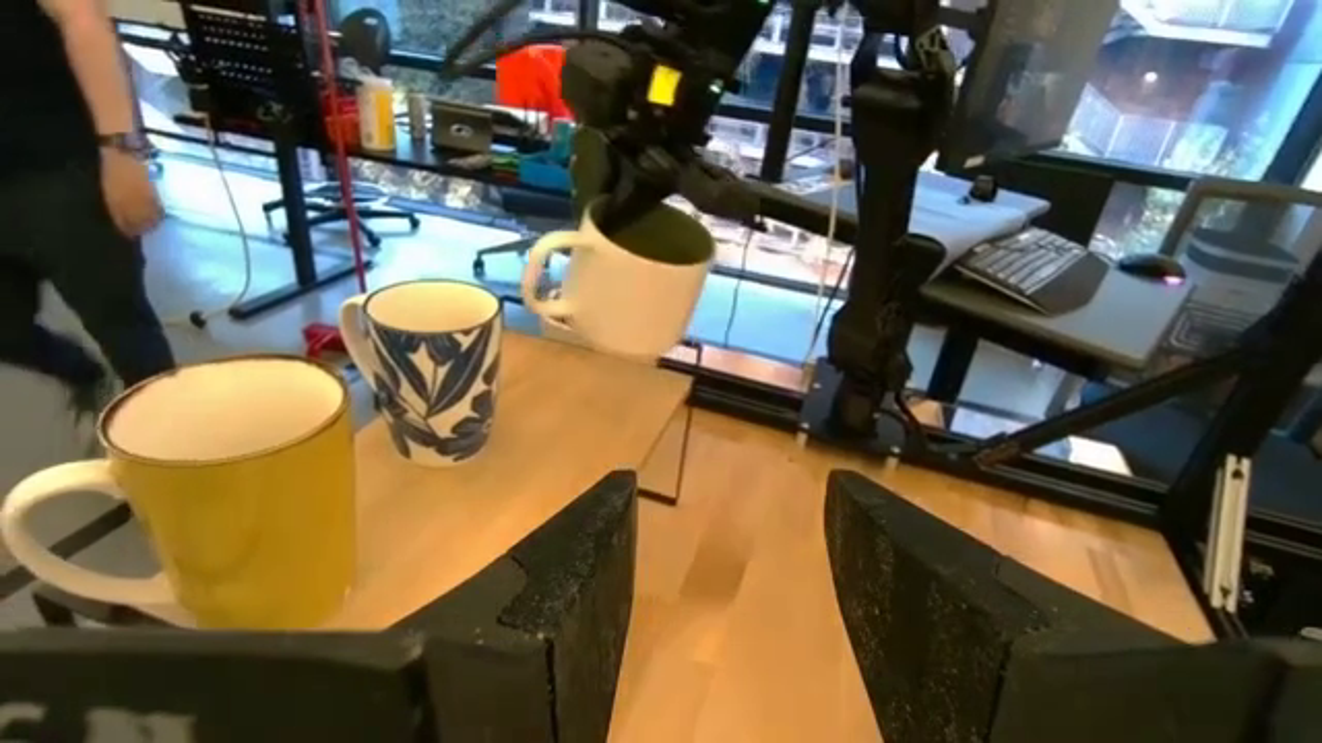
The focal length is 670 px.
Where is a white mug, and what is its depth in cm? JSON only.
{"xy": [635, 275], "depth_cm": 48.3}
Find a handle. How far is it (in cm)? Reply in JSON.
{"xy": [79, 475], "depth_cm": 27.3}
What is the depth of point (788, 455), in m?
0.789
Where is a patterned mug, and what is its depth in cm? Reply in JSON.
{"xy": [420, 329], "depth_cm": 44.8}
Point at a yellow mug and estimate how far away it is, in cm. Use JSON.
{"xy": [228, 434], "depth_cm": 30.2}
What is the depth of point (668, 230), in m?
0.505
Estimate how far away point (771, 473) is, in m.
0.751
